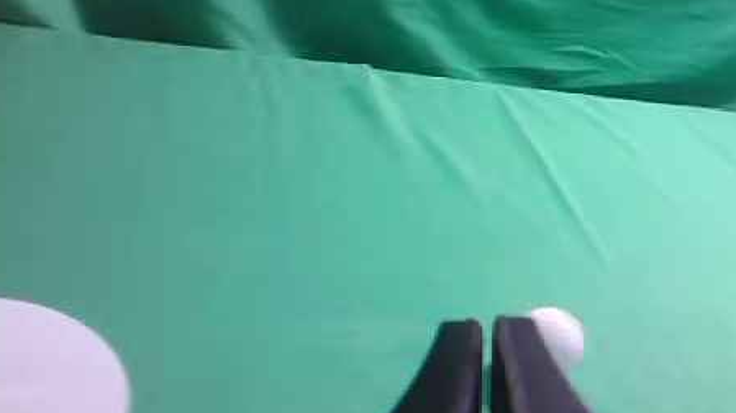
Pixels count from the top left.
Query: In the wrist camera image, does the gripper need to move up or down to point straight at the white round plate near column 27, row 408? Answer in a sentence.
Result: It has to go down to point at the white round plate near column 27, row 408.
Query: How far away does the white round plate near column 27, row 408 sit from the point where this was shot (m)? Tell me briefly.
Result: Around 0.337 meters.
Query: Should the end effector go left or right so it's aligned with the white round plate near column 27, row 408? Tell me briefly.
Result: Left!
